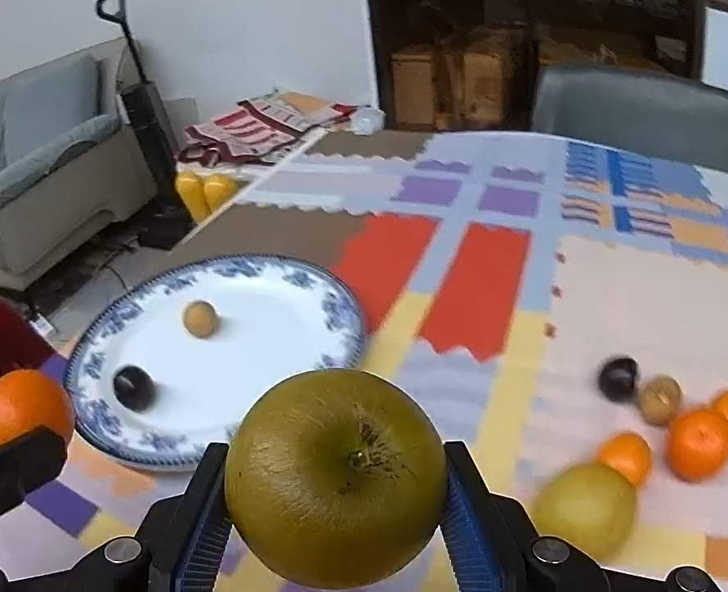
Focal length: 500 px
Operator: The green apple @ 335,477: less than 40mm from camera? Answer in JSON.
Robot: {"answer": false}
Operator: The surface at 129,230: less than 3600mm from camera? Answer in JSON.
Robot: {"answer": true}
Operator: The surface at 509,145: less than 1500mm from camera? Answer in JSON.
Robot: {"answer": true}
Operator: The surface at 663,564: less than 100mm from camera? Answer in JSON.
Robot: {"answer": false}
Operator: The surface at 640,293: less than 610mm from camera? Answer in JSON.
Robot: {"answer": true}
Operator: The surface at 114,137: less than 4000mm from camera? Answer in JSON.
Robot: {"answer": true}
